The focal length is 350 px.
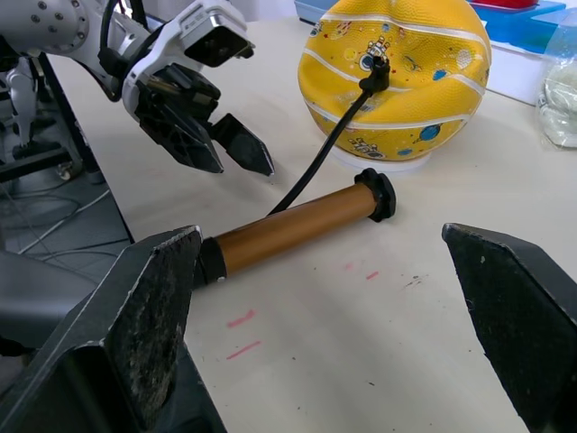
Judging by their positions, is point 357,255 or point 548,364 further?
point 357,255

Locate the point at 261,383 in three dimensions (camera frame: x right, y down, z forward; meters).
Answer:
(-0.017, 0.095, 0.199)

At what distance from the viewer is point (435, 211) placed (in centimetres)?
31.1

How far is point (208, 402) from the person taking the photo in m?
0.19

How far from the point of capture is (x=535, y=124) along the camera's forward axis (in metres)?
0.44

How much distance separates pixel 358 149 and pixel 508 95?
0.31 metres

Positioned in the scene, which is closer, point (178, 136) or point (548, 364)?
point (548, 364)

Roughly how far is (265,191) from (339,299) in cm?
13.0

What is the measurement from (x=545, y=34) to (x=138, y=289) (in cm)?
56.2

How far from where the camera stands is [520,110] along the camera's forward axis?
468 millimetres

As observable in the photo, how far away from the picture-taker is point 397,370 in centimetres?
20.3

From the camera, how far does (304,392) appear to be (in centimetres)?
19.5

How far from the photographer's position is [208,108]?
0.949ft

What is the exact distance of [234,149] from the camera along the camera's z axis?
311 mm

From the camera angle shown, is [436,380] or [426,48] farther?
[426,48]

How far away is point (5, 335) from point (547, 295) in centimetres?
45.7

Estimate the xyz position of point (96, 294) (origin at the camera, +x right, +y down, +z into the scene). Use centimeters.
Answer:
(-3.5, 1.4, 6.3)
